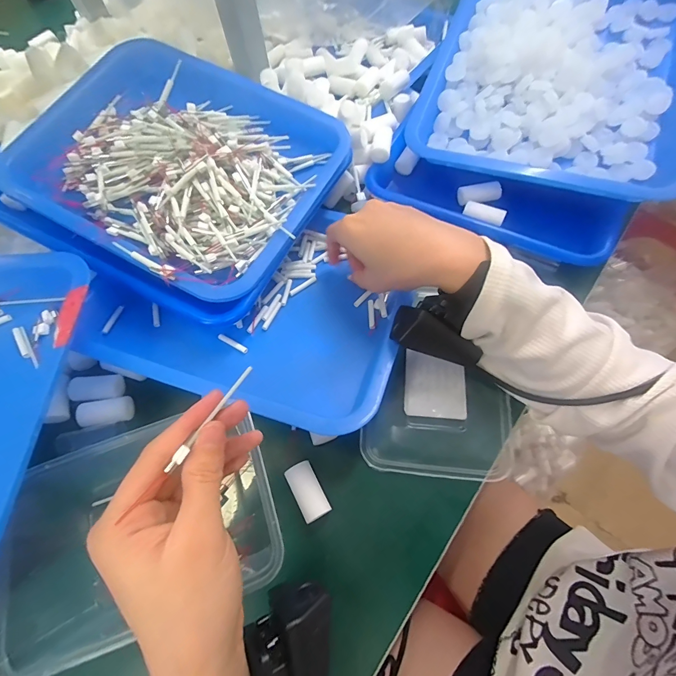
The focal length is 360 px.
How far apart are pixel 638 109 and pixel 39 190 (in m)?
0.58

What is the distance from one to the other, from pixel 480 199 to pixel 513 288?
0.19 m

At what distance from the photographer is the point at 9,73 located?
41.8cm

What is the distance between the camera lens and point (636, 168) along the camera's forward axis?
1.151ft

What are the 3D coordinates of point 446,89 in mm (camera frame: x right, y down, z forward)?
(120, -275, 399)

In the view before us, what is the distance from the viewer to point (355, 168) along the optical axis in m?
0.39

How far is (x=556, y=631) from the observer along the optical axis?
13.17 inches

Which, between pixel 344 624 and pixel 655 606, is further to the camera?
pixel 655 606

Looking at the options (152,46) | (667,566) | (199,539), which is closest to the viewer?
(199,539)

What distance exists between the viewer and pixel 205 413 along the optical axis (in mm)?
194

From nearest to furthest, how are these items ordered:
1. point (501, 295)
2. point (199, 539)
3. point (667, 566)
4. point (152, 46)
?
point (199, 539) < point (501, 295) < point (667, 566) < point (152, 46)

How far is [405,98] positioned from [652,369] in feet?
1.22

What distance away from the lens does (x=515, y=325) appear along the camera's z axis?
0.25 m

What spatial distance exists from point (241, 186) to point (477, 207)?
0.23 m

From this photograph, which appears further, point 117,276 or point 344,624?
point 117,276

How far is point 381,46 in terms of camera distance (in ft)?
1.71

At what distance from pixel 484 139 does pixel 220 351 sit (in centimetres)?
34.4

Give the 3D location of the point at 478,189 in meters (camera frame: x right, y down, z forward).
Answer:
(0.146, -0.155, 0.377)

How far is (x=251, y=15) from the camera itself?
0.37 meters

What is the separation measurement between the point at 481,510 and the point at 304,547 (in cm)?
30.7

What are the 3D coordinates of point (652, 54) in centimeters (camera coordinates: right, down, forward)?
(34.2, -30.9, 39.3)

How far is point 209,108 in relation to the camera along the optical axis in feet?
1.25

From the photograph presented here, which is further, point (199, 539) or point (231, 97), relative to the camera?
point (231, 97)
